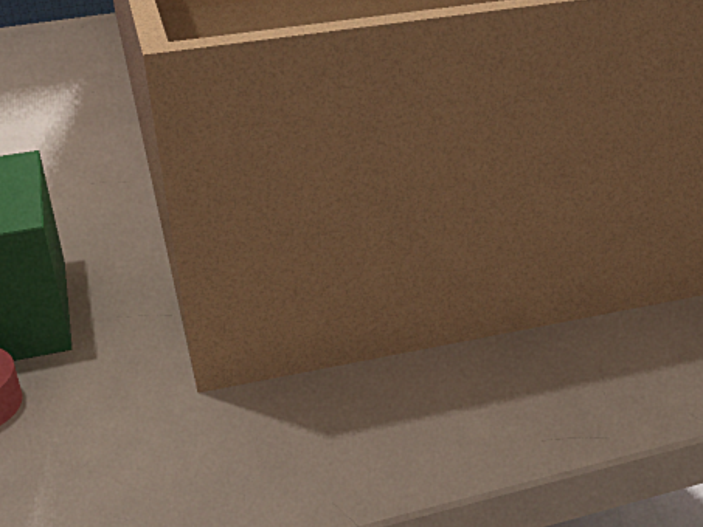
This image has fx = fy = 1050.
**Question:** What's the depth of the spot at (222,129) in this frame?
**Answer:** Approx. 17 inches.

**Question:** How far apart are the spot at (199,154) and the spot at (595,334) in real space, point to point?
**Answer:** Approx. 9 inches.

**Question:** i need the depth for the spot at (595,334)
**Answer:** Approx. 21 inches.

**Question:** Could you estimate how far the spot at (245,329) is from the camera?
**Answer:** Approx. 20 inches.

